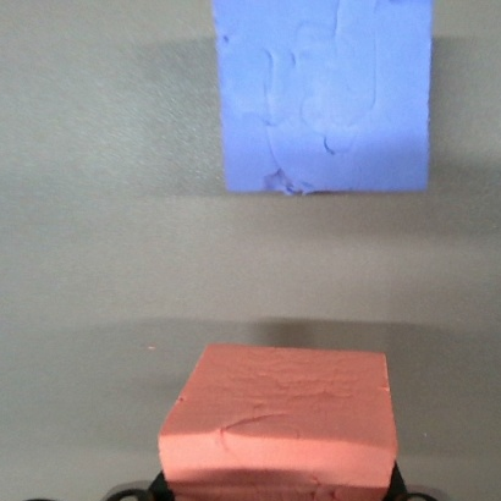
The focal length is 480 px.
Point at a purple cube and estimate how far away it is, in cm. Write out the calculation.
Position in the image: (324, 92)
Edge pixels: (220, 97), (429, 97)
Size in pixels = 429 - 220 = 209 px
Real size ≈ 6.1 cm
Distance from the camera = focal length · real size / size in pixels = 480 · 6.1 / 209 = 14.0 cm
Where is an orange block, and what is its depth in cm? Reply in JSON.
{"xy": [279, 462], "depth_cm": 12.5}
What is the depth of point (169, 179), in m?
0.20
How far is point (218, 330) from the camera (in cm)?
22.0
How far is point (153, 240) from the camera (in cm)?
20.8
